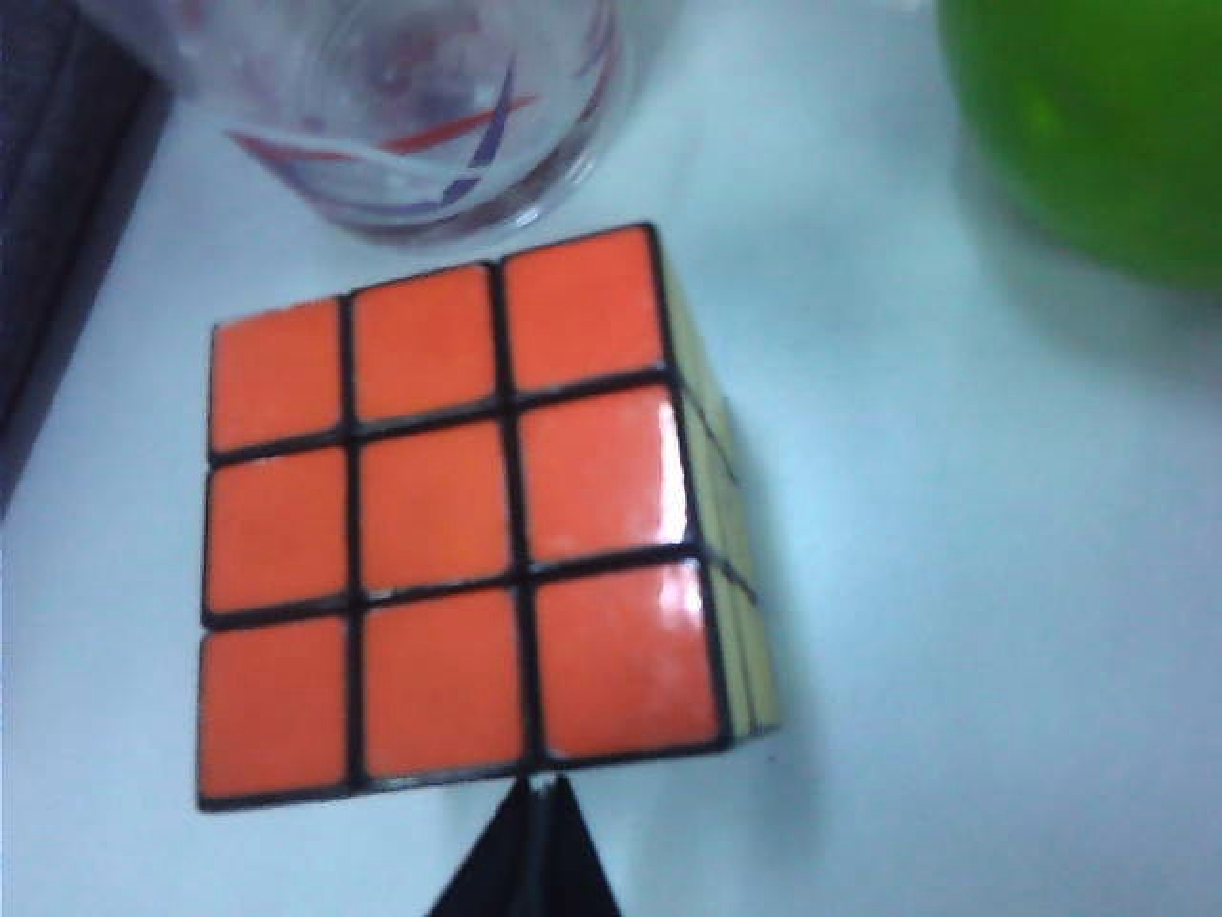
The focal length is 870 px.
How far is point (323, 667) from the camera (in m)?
0.095
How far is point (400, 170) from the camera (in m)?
0.148
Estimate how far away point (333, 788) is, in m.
0.091
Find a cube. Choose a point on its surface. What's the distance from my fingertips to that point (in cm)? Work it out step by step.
Where the fingertips would meet: at (540, 793), depth ≈ 9.6 cm
Cube: at (478, 553), depth ≈ 9.4 cm
Ahead = object depth − fingertip depth = 9.4 − 9.6 = -0.2 cm
Right of the fingertips ≈ -0.7 cm
Down from the fingertips ≈ -2.7 cm
Total distance = √(ahead² + right² + down²) = √((-0.2)² + (-0.7)² + (-2.7)²) = 2.8 cm
